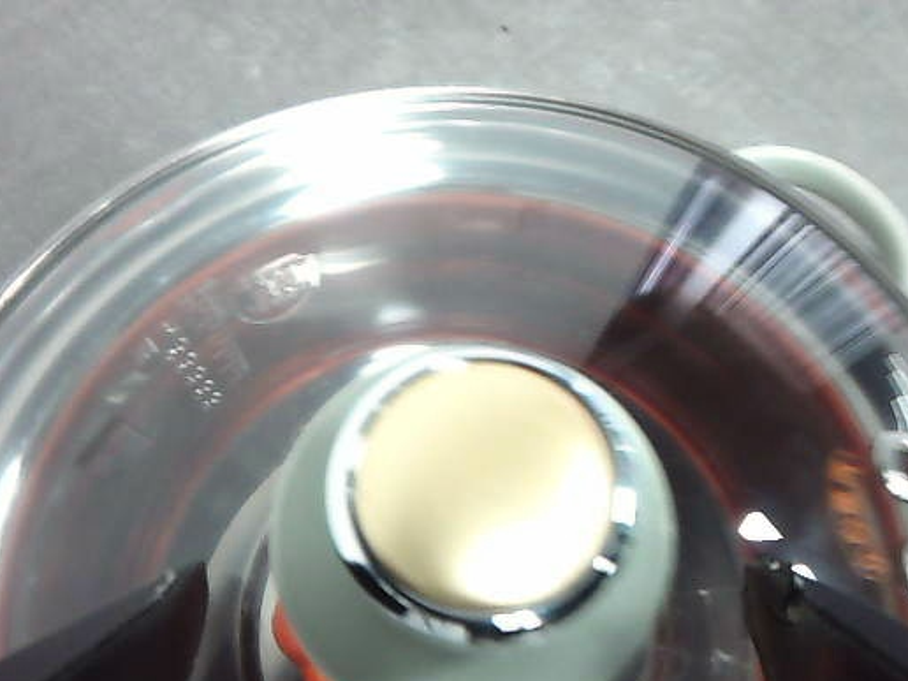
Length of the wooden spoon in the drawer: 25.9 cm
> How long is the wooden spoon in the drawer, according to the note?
25.9 cm
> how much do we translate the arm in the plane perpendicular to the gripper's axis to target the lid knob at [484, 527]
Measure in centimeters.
Needs 0.1 centimeters right and 1.5 centimeters up to point at the lid knob at [484, 527].
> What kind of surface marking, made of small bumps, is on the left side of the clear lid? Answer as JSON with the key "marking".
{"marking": "raised dots"}
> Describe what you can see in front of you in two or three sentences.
A transparent lid fills most of the view, with a pale green knob that has a gold-coloured top and a shiny ring around it. Bright reflections and reddish rings show in the lid, and a pale green loop handle sticks out at the upper right. It all rests on a grey surface, and dark gripper fingers reach in from the lower corners.
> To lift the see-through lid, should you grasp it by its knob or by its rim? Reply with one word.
Knob
